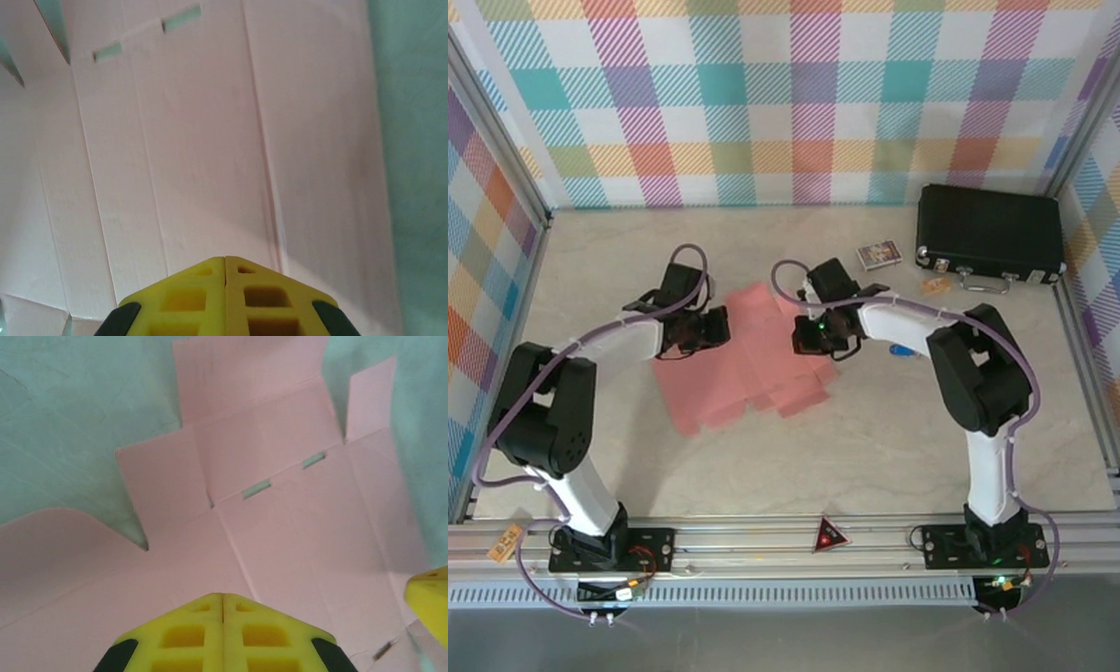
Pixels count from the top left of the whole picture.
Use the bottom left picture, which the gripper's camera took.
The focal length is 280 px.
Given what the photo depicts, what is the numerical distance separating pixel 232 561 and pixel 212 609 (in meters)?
0.07

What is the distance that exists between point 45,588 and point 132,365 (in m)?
0.11

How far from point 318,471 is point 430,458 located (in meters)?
0.12

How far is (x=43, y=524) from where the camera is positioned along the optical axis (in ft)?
0.38

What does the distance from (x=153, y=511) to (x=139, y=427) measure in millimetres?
41

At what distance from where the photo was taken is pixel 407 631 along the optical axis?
0.21 meters

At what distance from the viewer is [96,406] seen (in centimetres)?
12.5

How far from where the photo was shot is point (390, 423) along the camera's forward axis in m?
0.20

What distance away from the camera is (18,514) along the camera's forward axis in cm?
11.4

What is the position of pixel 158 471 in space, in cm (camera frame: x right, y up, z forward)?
(-3.1, 1.7, 13.6)

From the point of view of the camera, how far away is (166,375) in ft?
0.45

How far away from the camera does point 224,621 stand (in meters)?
0.07

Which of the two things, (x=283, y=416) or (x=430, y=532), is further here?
(x=430, y=532)

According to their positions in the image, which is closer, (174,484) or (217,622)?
(217,622)

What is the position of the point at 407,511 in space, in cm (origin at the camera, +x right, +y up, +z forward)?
(14.2, -0.5, 20.7)

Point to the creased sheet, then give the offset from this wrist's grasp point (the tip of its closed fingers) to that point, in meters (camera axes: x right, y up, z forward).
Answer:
(280, 539), offset (0.035, 0.015, 0.070)

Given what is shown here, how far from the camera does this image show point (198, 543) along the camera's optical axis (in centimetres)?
14.4

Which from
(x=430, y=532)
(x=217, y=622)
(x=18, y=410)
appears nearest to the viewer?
(x=217, y=622)
